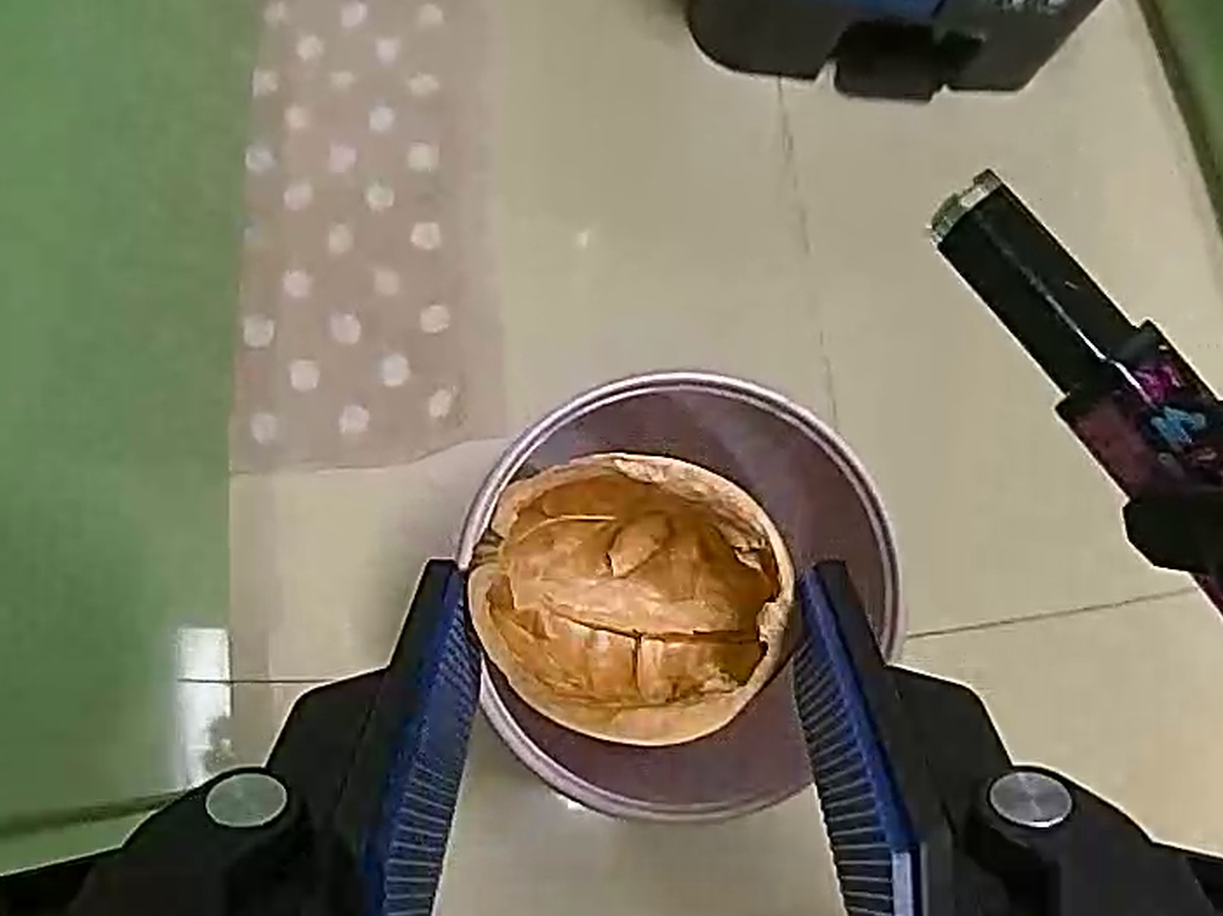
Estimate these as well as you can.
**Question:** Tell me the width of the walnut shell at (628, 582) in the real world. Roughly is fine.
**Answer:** 4cm.

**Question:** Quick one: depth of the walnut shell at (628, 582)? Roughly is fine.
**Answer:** 12cm.

